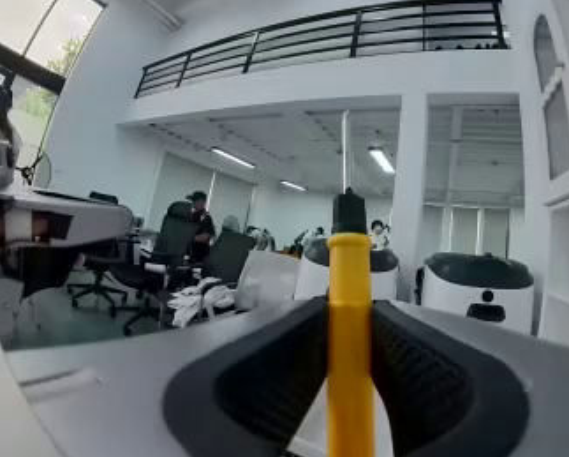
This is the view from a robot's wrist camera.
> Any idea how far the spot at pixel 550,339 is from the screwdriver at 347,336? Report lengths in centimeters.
84.9 centimeters
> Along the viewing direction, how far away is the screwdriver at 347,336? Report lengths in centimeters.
10.5 centimeters
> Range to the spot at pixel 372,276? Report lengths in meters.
1.210 meters
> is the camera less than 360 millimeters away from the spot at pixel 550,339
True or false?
False
